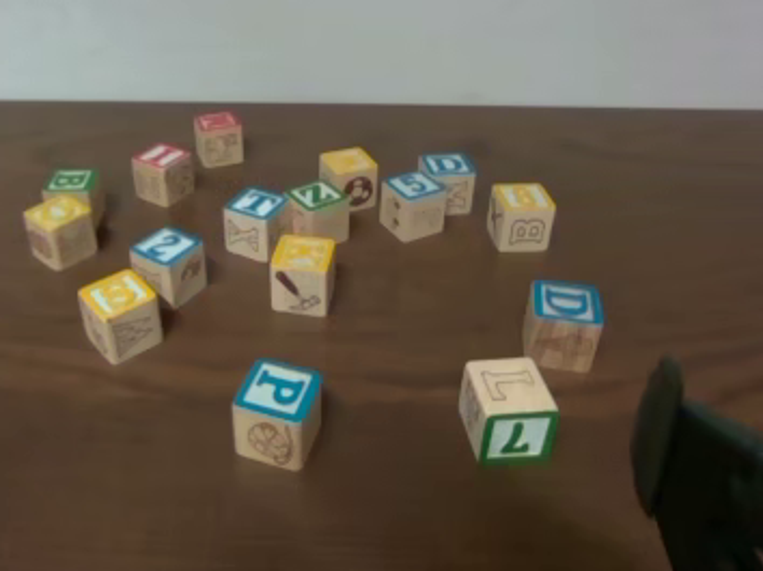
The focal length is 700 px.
Edge to edge, the green-edged block spans 0.04 meters.
From the viewpoint of this photo, the green-edged block is 0.28 meters away.
